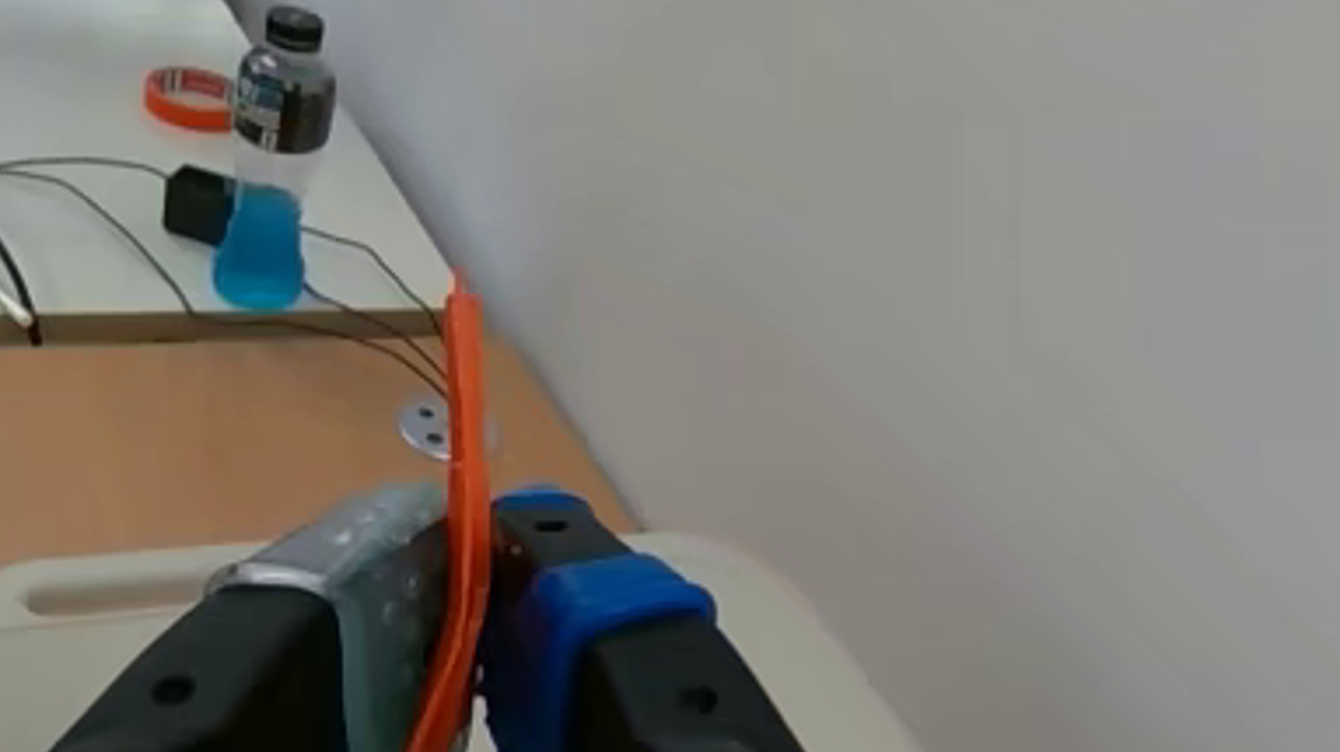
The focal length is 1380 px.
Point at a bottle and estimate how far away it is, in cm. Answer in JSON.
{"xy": [288, 89], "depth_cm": 92.7}
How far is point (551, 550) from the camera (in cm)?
11.5
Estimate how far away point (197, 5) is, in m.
1.414
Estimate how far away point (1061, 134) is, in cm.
64.3
